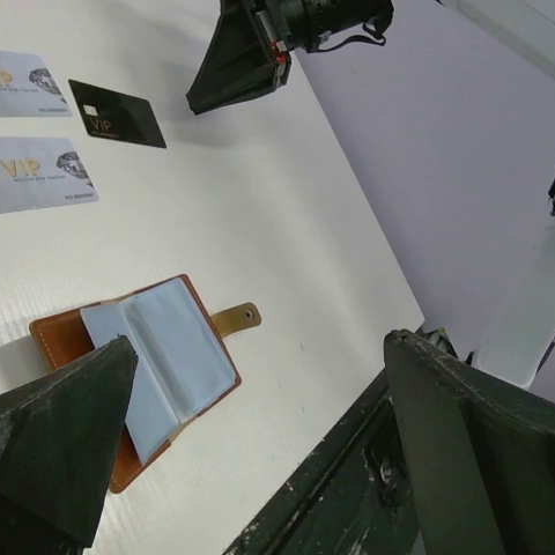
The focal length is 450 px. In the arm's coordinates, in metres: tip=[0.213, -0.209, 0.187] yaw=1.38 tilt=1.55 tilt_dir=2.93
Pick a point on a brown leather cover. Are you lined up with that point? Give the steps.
Brown leather cover: at (61, 338)
Going straight down, the gripper lands at: (31, 450)
Error right in the picture ≈ -0.012 m (as if seen from straight overhead; perspective puts the point's pixel right of the landing spot)
Error up in the picture ≈ 0.053 m
Picture right, in the arm's axes = (cos(yaw), sin(yaw)) = (cos(1.38), sin(1.38)) = (0.190, 0.982)
Picture up, in the arm's axes = (-sin(yaw), cos(yaw)) = (-0.982, 0.190)
Move = error right × picture right + error up × picture up = -0.012 × (0.190, 0.982) + 0.053 × (-0.982, 0.190) = (-0.054, -0.002) m
Goal = tip + move = (0.213, -0.209) + (-0.054, -0.002) = (0.159, -0.211) m
Distance to move = √((-0.054)² + (-0.002)²) = 0.054 m
Lined up (within 0.02 m)? 0.054 ≥ 0.02, so no
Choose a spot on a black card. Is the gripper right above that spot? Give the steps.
Black card: at (116, 116)
Going straight down, the gripper lands at: (31, 450)
Error right in the picture ≈ -0.025 m (as if seen from straight overhead; perspective puts the point's pixel right of the landing spot)
Error up in the picture ≈ 0.279 m
Picture right, in the arm's axes = (cos(yaw), sin(yaw)) = (cos(1.38), sin(1.38)) = (0.190, 0.982)
Picture up, in the arm's axes = (-sin(yaw), cos(yaw)) = (-0.982, 0.190)
Move = error right × picture right + error up × picture up = -0.025 × (0.190, 0.982) + 0.279 × (-0.982, 0.190) = (-0.279, 0.028) m
Goal = tip + move = (0.213, -0.209) + (-0.279, 0.028) = (-0.066, -0.181) m
Distance to move = √((-0.279)² + 0.028²) = 0.280 m
Lined up (within 0.02 m)? 0.280 ≥ 0.02, so no
